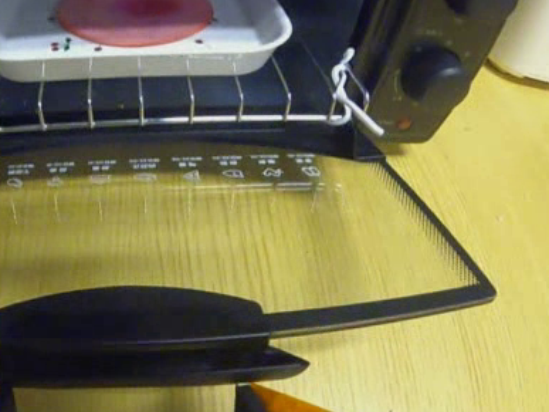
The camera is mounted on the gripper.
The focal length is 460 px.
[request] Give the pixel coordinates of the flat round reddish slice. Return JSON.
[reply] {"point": [134, 10]}
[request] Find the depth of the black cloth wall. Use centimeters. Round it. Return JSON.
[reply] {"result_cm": null}
